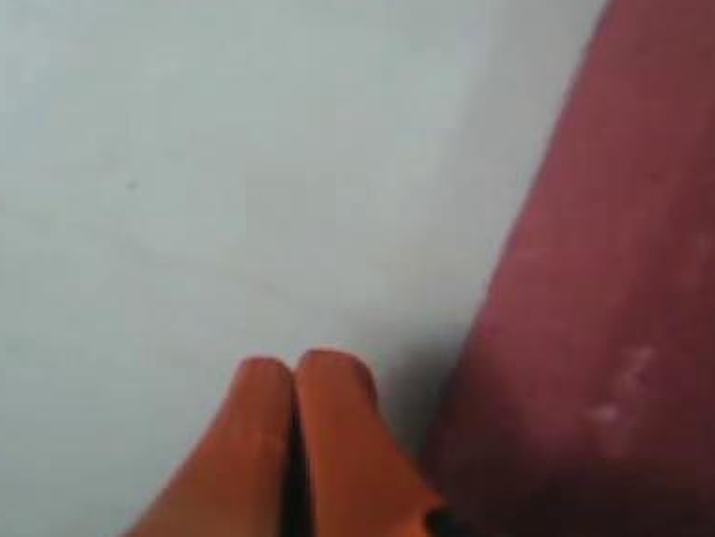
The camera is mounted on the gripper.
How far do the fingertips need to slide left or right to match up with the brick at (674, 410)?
1.6 in right
